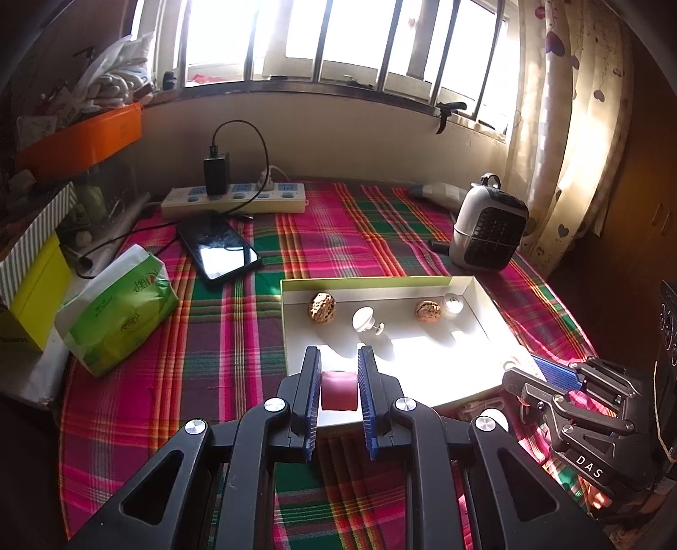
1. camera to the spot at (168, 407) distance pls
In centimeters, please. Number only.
17.3
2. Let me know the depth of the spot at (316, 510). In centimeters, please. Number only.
13.9
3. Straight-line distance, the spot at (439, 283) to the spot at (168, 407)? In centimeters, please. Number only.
31.8
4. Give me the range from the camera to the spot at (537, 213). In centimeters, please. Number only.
43.7
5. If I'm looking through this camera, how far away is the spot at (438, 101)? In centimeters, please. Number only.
48.6
